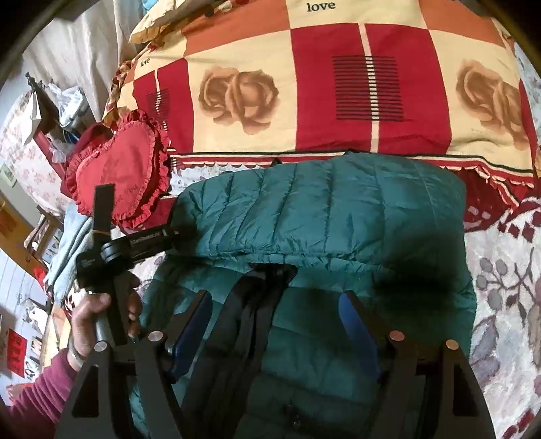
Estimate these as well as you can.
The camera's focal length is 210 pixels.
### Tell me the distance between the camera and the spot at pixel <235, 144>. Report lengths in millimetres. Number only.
418

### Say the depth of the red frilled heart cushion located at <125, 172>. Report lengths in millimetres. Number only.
500

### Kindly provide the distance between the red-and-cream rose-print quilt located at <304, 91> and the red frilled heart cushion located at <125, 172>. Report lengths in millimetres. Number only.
548

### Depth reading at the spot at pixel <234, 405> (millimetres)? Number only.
153

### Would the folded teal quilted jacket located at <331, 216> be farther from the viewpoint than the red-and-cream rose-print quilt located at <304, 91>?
no

